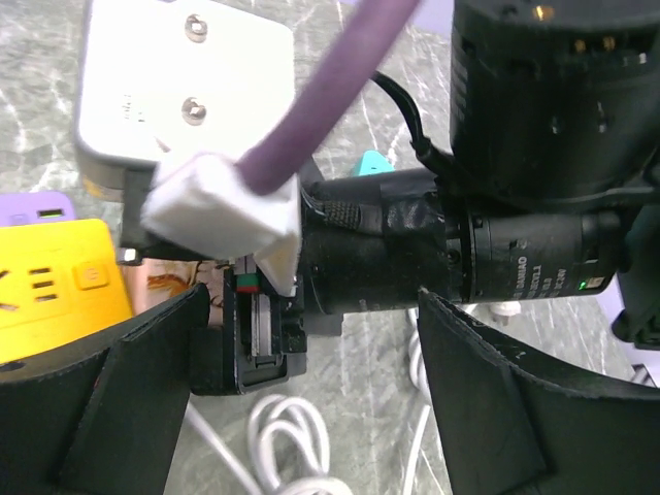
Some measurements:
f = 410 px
**Based on this photo, what's the distance between the spot at column 504, row 323 and the spot at column 325, row 351 in mm?**
271

**how far is it the spot at column 67, row 120 to the spot at column 119, row 208
Use mm.**
80

**quick check: the spot at column 113, row 59 or the spot at column 452, row 347 closer to cam?**
spot at column 113, row 59

**Can you estimate how far the spot at column 503, row 44 is from the spot at column 113, row 59 in mm?**
83

**How much farther off is the spot at column 504, row 323 than the spot at column 503, row 44 in mm?**
412

**how far away is the spot at column 67, row 120 from the camera in this shot
Use mm.**
301

**The spot at column 119, row 208 or the spot at column 325, row 351, farther from camera?**
spot at column 325, row 351

